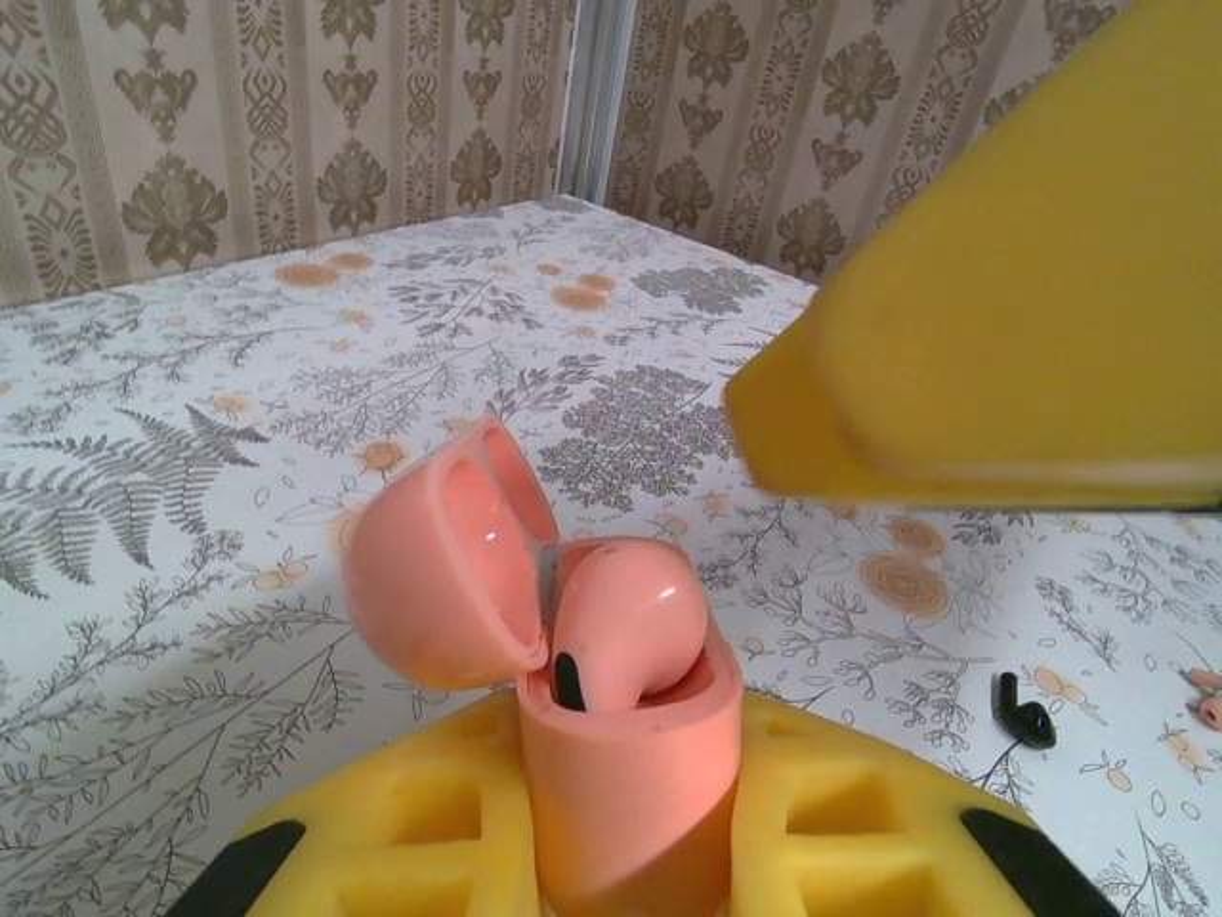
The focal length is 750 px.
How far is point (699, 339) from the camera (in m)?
0.51
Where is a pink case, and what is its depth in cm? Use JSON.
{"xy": [621, 767], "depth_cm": 6.1}
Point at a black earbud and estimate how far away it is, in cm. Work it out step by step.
Pixel: (1026, 713)
Endpoints: (992, 684), (1050, 746)
Span in pixels = sqrt((1050 - 992)^2 + (746 - 684)^2) = 85 px
Actual span ≈ 3.0 cm
Depth = focal length * actual span / span in pixels = 750 * 3.0 / 85 = 26.5 cm
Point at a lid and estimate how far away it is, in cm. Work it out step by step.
Pixel: (443, 554)
Endpoints: (397, 478), (528, 671)
Span in pixels = sqrt((528 - 397)^2 + (671 - 478)^2) = 233 px
Actual span ≈ 2.0 cm
Depth = focal length * actual span / span in pixels = 750 * 2.0 / 233 = 6.4 cm
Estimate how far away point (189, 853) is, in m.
0.19
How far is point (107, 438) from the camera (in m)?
0.32
